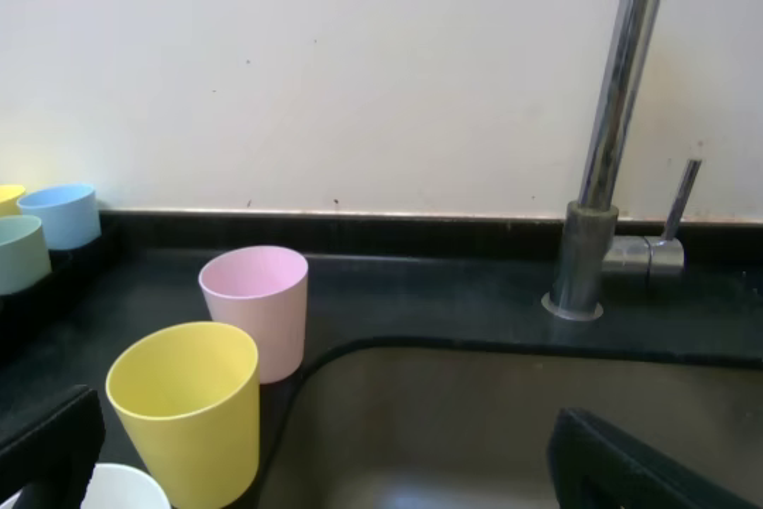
<question>How big is the gap between the gripper tips and the chrome tap located at [611, 142] (inches)? Format: JSON</question>
<answer>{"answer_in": 13.9}</answer>
